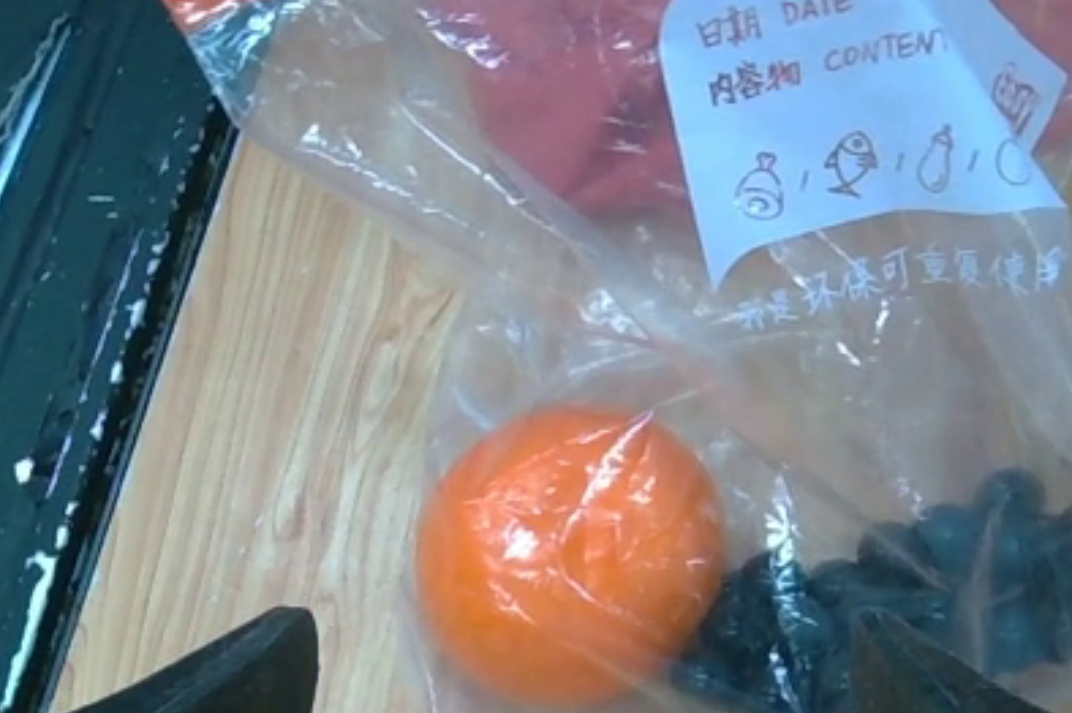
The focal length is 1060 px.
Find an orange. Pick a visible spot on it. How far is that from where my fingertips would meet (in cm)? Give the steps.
Where the fingertips would meet: pixel (577, 641), depth ≈ 14.9 cm
Orange: pixel (570, 551), depth ≈ 26.4 cm
Ahead = object depth - fingertip depth = 26.4 - 14.9 = 11.5 cm
Right of the fingertips ≈ -0.7 cm
Down from the fingertips ≈ -0.7 cm
Total distance = √(ahead² + right² + down²) = √(11.5² + (-0.7)² + (-0.7)²) = 11.5 cm
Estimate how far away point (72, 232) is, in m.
0.37
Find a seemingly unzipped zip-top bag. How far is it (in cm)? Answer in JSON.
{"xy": [850, 346], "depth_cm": 22.2}
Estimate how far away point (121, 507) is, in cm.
33.4
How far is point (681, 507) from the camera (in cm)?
26.9
